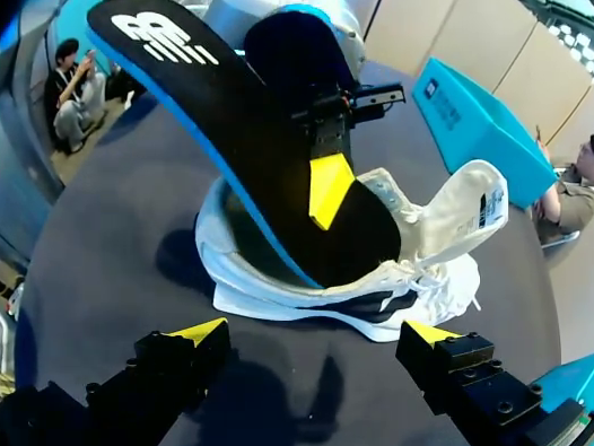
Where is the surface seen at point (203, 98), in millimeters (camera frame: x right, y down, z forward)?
(-36, -48, 77)

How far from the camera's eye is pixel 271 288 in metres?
0.140

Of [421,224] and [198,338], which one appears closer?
[198,338]

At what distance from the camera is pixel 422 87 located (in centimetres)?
50.5

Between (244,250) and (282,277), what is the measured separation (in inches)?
1.12

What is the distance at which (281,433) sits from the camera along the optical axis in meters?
0.146

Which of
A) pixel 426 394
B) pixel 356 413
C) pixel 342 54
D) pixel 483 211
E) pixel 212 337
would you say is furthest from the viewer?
pixel 356 413

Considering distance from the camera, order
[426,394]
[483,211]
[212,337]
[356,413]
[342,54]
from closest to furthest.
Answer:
[426,394] < [212,337] < [483,211] < [342,54] < [356,413]

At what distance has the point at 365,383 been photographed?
18.1 cm

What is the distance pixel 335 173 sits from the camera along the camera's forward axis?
0.418ft

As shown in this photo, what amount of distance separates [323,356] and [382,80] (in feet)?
2.307

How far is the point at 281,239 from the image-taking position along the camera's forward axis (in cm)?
10.3

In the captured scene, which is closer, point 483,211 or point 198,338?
point 198,338

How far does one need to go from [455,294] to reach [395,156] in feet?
0.878

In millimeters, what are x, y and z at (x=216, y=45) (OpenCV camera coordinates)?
(-43, -91, 92)

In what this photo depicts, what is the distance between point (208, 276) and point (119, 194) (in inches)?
6.79

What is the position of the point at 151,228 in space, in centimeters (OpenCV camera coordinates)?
(-16.2, 0.4, 23.0)

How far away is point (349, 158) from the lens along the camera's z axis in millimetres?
138

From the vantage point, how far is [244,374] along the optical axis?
173mm

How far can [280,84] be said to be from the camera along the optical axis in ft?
0.530

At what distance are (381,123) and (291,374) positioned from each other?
1.460ft

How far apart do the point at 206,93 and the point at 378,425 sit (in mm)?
279

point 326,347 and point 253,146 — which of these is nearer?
point 253,146
